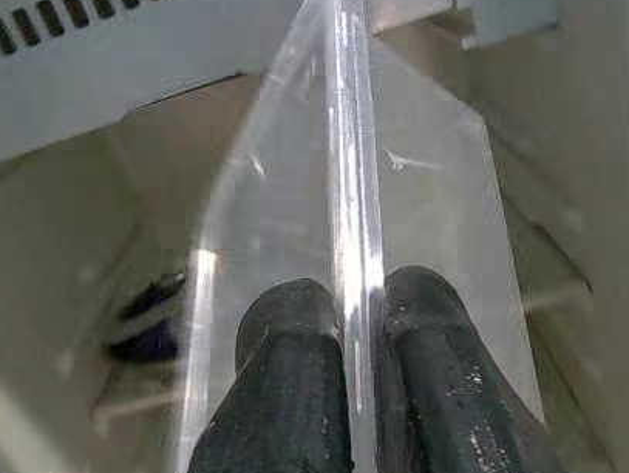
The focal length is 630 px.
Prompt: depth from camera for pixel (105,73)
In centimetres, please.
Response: 35.1

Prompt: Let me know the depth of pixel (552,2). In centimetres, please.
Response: 32.5

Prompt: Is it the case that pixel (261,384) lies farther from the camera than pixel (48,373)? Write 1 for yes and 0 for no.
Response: 0

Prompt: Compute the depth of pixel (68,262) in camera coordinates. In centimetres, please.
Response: 46.2

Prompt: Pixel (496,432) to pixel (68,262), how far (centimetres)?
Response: 44.9

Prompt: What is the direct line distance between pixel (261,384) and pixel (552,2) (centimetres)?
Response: 31.8

